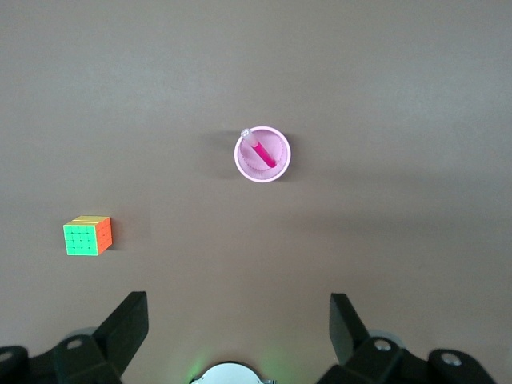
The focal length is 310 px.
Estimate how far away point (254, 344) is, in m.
0.686
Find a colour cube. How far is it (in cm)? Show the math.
Pixel: (88, 234)
Opposite edges: (87, 216), (87, 255)
Size in pixels = 255 - 216 = 39 px
Actual size ≈ 7.6 cm
Depth = focal length · actual size / size in pixels = 310 · 7.6 / 39 = 60.4 cm
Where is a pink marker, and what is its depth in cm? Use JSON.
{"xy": [248, 135], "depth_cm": 48.0}
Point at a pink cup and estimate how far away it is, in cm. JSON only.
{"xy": [250, 163], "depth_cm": 58.6}
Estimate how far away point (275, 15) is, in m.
0.534
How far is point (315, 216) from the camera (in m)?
0.617
